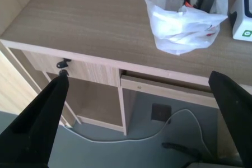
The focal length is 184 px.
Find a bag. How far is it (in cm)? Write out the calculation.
Position in the image: (182, 16)
Opposite edges: (149, 18), (225, 18)
Size in pixels = 225 - 149 = 76 px
Real size ≈ 16.3 cm
Depth = focal length × real size / size in pixels = 184 × 16.3 / 76 = 39.5 cm
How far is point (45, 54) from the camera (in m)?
0.49
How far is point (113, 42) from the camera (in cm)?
46.3
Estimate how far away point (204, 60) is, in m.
0.43
